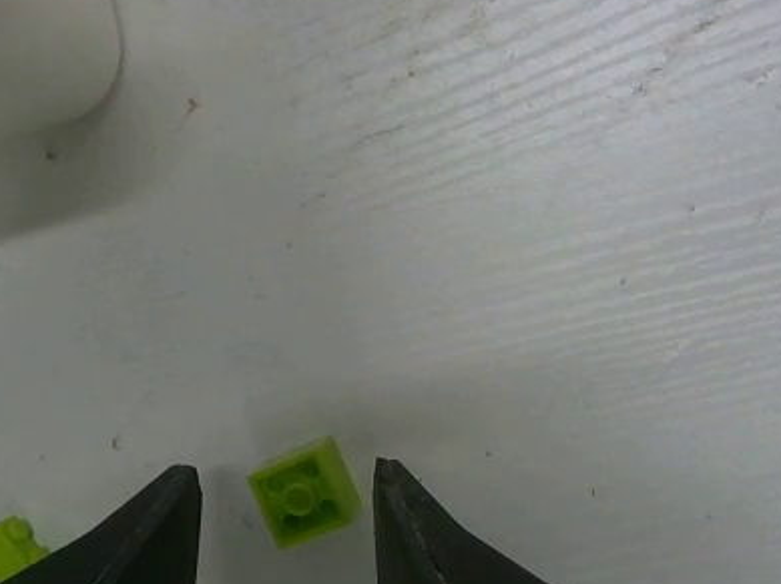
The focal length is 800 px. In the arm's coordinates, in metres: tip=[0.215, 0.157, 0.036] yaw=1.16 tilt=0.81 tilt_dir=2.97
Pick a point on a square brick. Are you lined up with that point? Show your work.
Square brick: at (306, 494)
Going straight down, the gripper lands at: (291, 475)
Error right in the image ≈ 0.004 m
Error up in the image ≈ -0.004 m
Image right, in the arm's axes = (cos(yaw), sin(yaw)) = (cos(1.16), sin(1.16)) = (0.399, 0.917)
Image up, in the arm's axes = (-sin(yaw), cos(yaw)) = (-0.917, 0.399)
Move = error right × image right + error up × image up = 0.004 × (0.399, 0.917) + (-0.004) × (-0.917, 0.399) = (0.005, 0.002) m
Goal = tip + move = (0.215, 0.157) + (0.005, 0.002) = (0.220, 0.159) m
Distance to move = √(0.005² + 0.002²) = 0.005 m
Lined up (within 0.02 m)? 0.005 < 0.02, so yes
